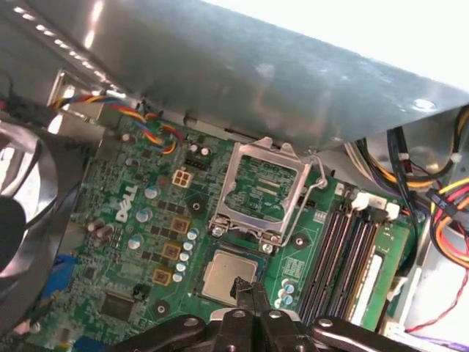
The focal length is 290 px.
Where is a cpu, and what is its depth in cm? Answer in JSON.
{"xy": [226, 279], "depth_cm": 19.4}
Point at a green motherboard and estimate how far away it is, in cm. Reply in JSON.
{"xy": [124, 242], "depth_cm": 20.0}
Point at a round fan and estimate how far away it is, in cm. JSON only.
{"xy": [26, 220], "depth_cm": 11.9}
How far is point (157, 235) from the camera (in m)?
0.20
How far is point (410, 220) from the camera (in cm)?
20.4
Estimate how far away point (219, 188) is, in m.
0.20
